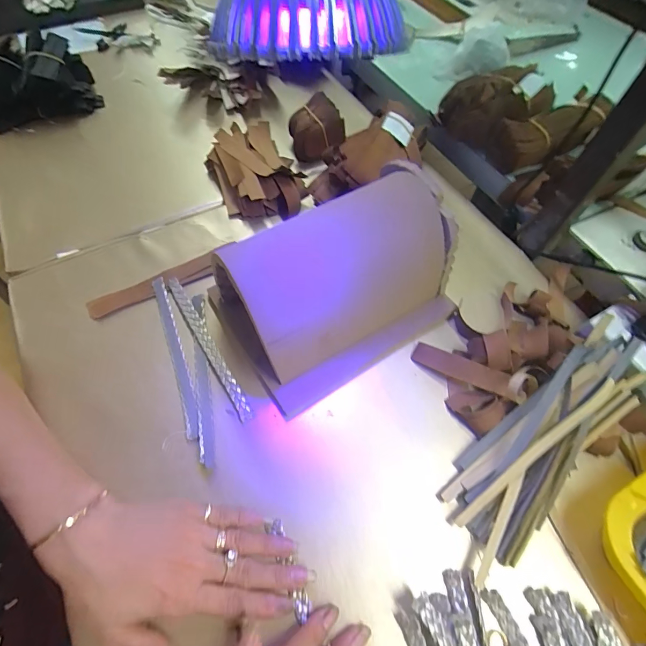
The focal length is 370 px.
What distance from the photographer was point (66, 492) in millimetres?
257

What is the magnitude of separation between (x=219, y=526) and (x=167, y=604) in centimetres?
5.3

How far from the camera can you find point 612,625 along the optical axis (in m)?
0.254

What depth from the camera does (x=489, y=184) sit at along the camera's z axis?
1.544 ft

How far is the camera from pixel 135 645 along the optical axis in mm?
237

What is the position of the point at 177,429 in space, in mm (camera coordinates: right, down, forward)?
(-125, 92, 318)

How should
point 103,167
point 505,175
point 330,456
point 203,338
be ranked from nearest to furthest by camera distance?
point 330,456 < point 203,338 < point 505,175 < point 103,167

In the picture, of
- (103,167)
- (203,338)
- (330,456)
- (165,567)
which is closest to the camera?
(165,567)

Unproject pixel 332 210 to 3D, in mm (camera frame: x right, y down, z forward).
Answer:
(8, -98, 322)

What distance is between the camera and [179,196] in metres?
0.480

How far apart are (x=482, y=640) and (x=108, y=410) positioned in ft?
1.118

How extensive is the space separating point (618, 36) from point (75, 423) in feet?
3.176

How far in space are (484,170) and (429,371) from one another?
28.4 centimetres

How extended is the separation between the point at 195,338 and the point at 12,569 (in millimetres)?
221

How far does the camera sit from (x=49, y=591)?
0.287m

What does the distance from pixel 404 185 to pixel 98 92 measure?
541 millimetres

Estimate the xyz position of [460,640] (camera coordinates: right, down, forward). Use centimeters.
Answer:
(9.3, 21.6, 25.1)

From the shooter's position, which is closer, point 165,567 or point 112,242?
point 165,567

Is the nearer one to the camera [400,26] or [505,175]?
[505,175]

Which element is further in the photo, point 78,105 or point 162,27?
point 162,27

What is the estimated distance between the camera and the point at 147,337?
14.60 inches

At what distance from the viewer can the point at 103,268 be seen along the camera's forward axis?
0.407 m

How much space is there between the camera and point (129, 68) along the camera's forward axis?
1.976ft
